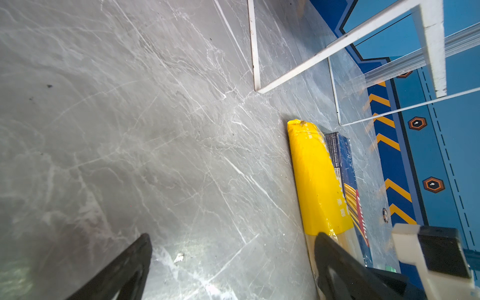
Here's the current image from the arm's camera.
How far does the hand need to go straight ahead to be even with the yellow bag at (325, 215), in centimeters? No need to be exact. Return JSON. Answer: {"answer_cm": 10}
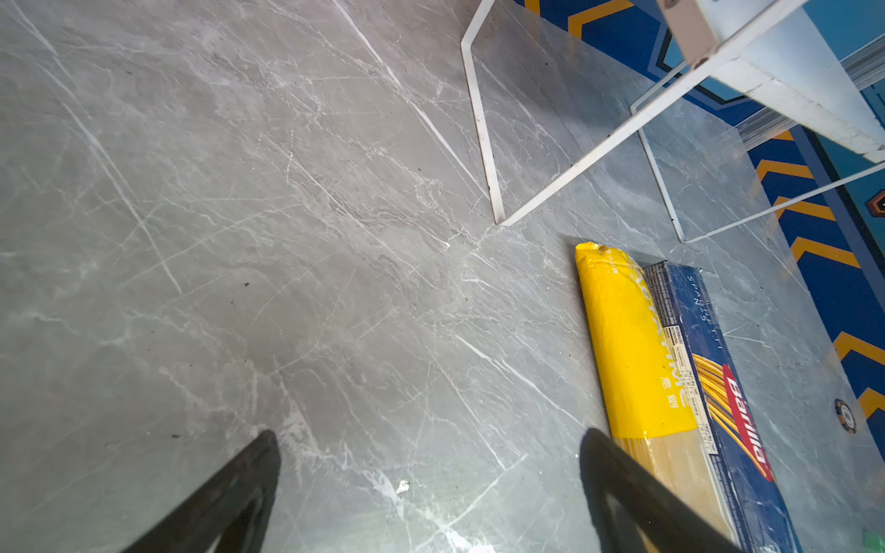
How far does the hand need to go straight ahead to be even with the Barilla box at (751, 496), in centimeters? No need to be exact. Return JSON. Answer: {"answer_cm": 7}
